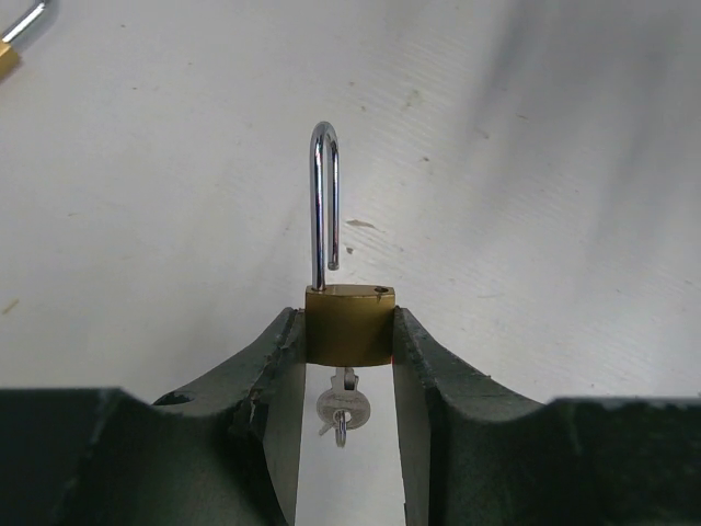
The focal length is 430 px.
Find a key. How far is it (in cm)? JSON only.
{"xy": [342, 406], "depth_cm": 15.5}
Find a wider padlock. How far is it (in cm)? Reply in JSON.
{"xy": [18, 24], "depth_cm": 22.9}
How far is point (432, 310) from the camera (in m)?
0.24
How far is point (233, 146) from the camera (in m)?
0.24
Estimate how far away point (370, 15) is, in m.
0.26
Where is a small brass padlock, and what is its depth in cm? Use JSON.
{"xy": [348, 318], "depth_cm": 13.8}
